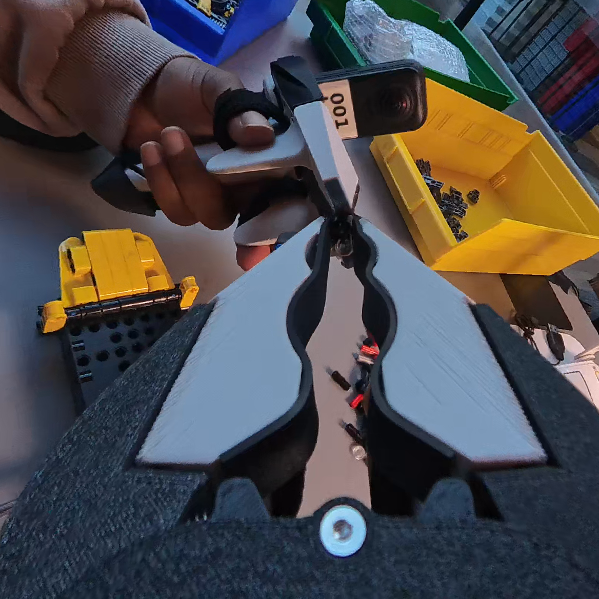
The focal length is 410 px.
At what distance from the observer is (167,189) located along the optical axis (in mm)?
229

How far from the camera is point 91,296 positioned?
0.727 feet

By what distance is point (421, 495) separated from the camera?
0.242ft

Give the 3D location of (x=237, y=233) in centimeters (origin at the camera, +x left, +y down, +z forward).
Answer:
(2.9, -3.5, 20.9)

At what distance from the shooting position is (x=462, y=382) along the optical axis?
75mm

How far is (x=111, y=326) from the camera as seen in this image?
232 millimetres

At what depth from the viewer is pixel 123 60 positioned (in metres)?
0.244

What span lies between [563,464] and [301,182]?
188 millimetres

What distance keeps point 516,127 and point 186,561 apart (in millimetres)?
649

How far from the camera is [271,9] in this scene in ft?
1.514

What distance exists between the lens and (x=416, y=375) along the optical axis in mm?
77

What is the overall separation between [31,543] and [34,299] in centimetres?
21.1

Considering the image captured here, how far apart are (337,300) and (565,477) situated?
0.285 metres

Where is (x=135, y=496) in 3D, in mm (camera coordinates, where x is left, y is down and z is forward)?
(22, 27, 65)

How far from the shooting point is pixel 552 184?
549 millimetres

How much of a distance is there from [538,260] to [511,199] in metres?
0.170

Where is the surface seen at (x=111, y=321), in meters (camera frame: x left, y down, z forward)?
(0.095, 0.009, 0.230)

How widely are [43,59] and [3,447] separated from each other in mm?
205
